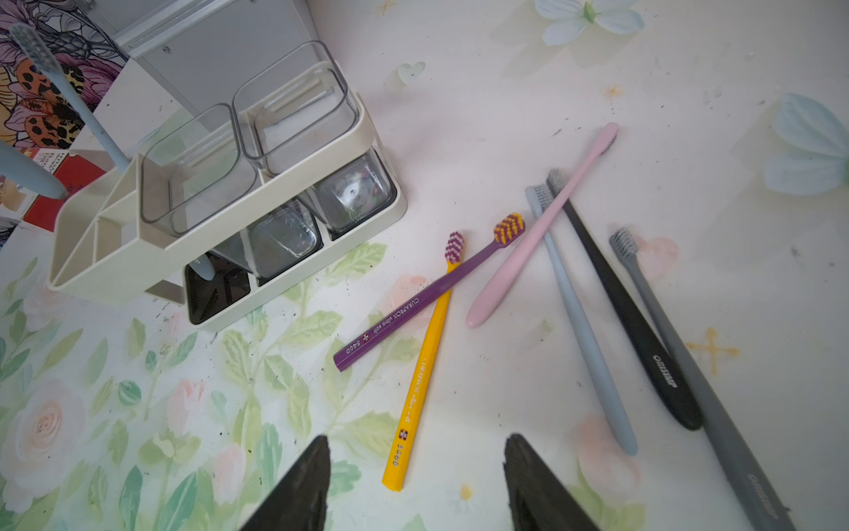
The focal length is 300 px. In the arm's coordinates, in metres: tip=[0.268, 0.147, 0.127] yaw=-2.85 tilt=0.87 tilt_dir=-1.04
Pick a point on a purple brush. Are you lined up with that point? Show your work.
Purple brush: at (508, 229)
Going straight down, the gripper lands at: (465, 423)
Offset right in the picture ≈ 0.041 m
Offset up in the picture ≈ 0.125 m
Picture right, in the arm's axes = (cos(yaw), sin(yaw)) = (cos(-2.85), sin(-2.85)) = (-0.958, -0.287)
Picture up, in the arm's axes = (-sin(yaw), cos(yaw)) = (0.287, -0.958)
Move = offset right × picture right + offset up × picture up = 0.041 × (-0.958, -0.287) + 0.125 × (0.287, -0.958) = (-0.003, -0.132) m
New position = tip + move = (0.268, 0.147) + (-0.003, -0.132) = (0.265, 0.015) m
Distance to move = √((-0.003)² + (-0.132)²) = 0.132 m
Lined up (within 0.02 m)? 0.132 ≥ 0.02, so no
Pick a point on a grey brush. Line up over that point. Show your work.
Grey brush: at (765, 509)
Going straight down, the gripper lands at: (465, 423)
Offset right in the picture ≈ 0.154 m
Offset up in the picture ≈ -0.035 m
Picture right, in the arm's axes = (cos(yaw), sin(yaw)) = (cos(-2.85), sin(-2.85)) = (-0.958, -0.287)
Picture up, in the arm's axes = (-sin(yaw), cos(yaw)) = (0.287, -0.958)
Move = offset right × picture right + offset up × picture up = 0.154 × (-0.958, -0.287) + (-0.035) × (0.287, -0.958) = (-0.158, -0.011) m
New position = tip + move = (0.268, 0.147) + (-0.158, -0.011) = (0.110, 0.136) m
Distance to move = √((-0.158)² + (-0.011)²) = 0.158 m
Lined up already (within 0.02 m)? 0.158 ≥ 0.02, so no
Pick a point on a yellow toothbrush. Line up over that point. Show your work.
Yellow toothbrush: at (405, 434)
Going straight down, the gripper lands at: (465, 423)
Offset right in the picture ≈ -0.041 m
Offset up in the picture ≈ -0.007 m
Picture right, in the arm's axes = (cos(yaw), sin(yaw)) = (cos(-2.85), sin(-2.85)) = (-0.958, -0.287)
Picture up, in the arm's axes = (-sin(yaw), cos(yaw)) = (0.287, -0.958)
Move = offset right × picture right + offset up × picture up = -0.041 × (-0.958, -0.287) + (-0.007) × (0.287, -0.958) = (0.037, 0.018) m
New position = tip + move = (0.268, 0.147) + (0.037, 0.018) = (0.305, 0.165) m
Distance to move = √(0.037² + 0.018²) = 0.041 m
Lined up already (within 0.02 m)? 0.041 ≥ 0.02, so no
